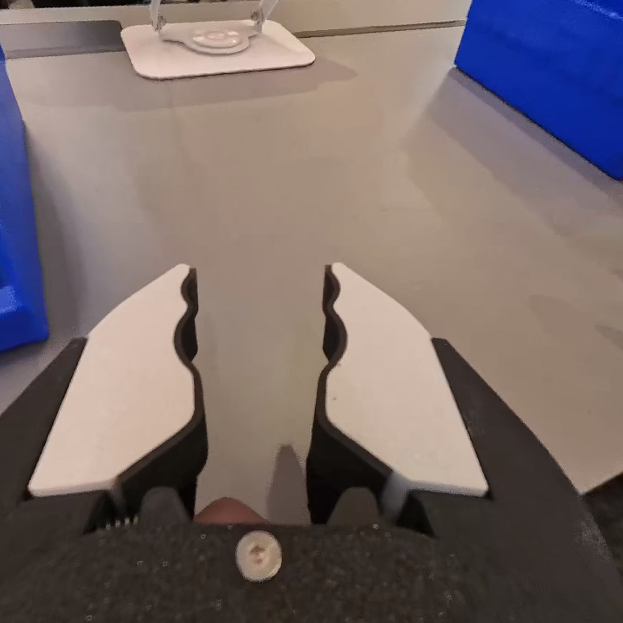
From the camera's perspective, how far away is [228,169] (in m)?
0.311

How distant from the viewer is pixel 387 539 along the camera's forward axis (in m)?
0.054

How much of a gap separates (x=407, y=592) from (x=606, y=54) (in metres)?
0.466

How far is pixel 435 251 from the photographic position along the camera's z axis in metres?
0.287

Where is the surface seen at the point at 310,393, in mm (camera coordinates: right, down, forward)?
(-2, 43, 204)

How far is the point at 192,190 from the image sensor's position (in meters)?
0.288

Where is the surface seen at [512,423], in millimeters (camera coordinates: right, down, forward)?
(37, 21, 78)

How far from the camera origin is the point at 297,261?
0.854 ft

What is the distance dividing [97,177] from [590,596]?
341 millimetres

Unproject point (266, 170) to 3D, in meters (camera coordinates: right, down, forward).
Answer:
(-0.042, -0.124, 0.319)

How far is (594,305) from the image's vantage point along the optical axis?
0.278 m

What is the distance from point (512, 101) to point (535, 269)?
10.65 inches

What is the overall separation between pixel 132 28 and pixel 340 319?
0.581 m

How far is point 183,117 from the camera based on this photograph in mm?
352

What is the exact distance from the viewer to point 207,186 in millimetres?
295

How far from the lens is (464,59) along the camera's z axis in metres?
0.490
